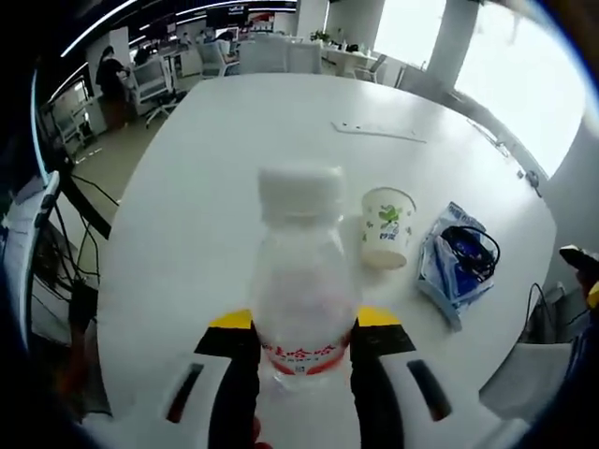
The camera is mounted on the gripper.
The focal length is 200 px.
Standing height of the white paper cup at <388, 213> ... 6 cm.
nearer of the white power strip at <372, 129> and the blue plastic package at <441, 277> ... The blue plastic package.
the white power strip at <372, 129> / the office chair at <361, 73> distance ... 279 cm.
